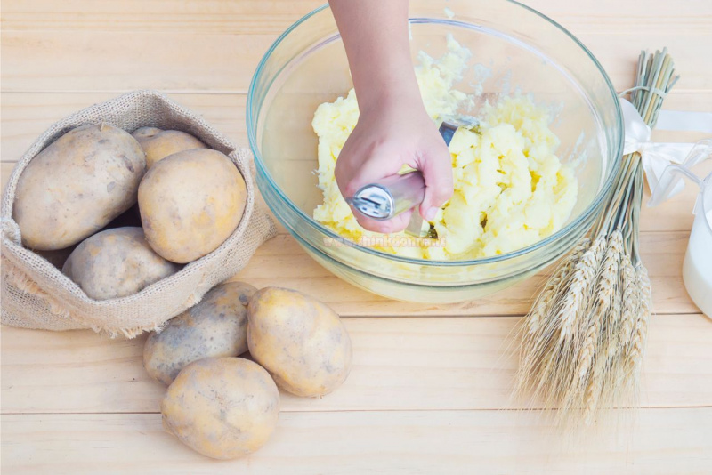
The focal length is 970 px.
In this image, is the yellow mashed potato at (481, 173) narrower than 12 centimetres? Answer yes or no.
No
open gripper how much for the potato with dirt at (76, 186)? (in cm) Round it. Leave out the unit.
7
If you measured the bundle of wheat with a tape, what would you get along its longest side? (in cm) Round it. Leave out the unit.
27
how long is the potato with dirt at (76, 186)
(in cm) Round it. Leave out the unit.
10
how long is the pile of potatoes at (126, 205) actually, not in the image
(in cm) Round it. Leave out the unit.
16
